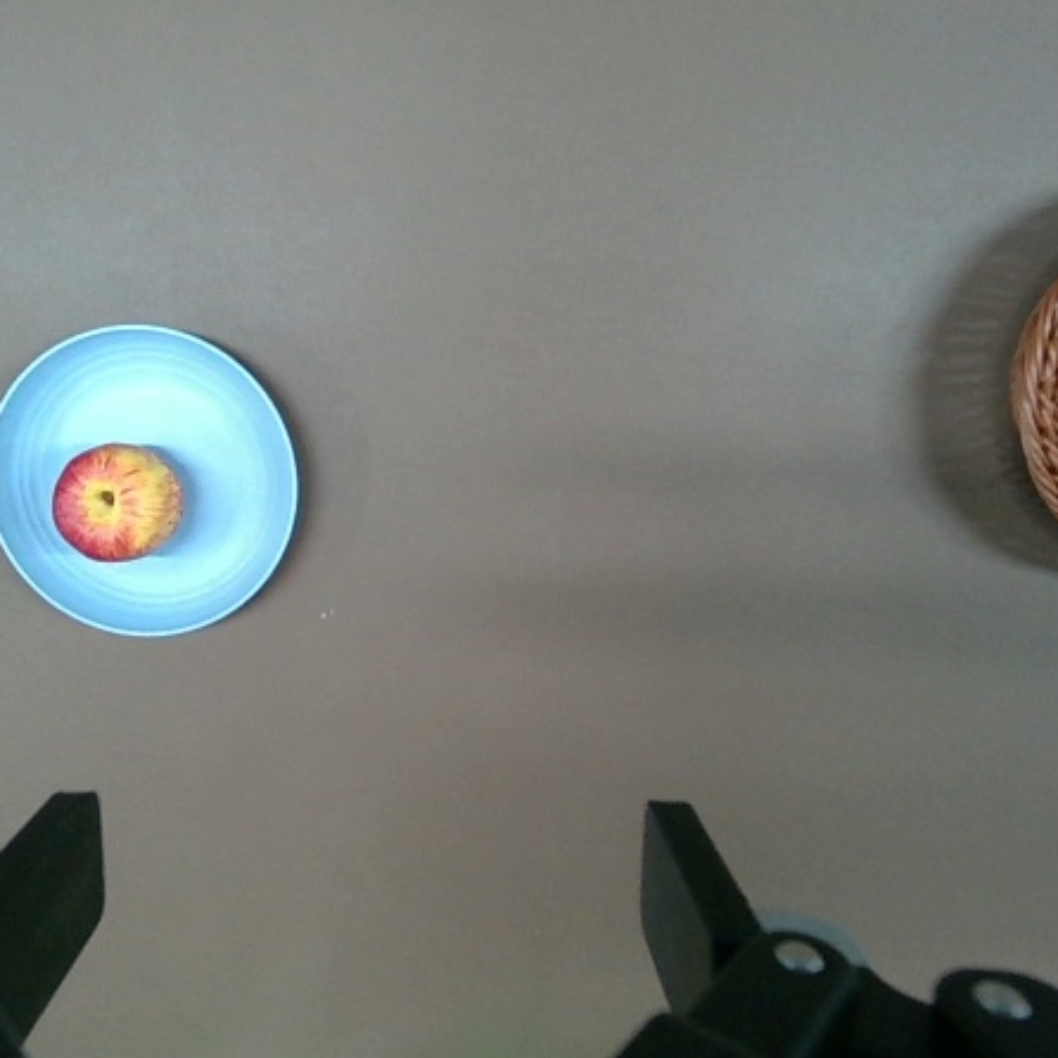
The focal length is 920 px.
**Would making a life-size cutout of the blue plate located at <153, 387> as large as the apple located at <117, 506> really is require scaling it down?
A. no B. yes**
B

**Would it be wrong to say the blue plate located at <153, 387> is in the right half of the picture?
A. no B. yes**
B

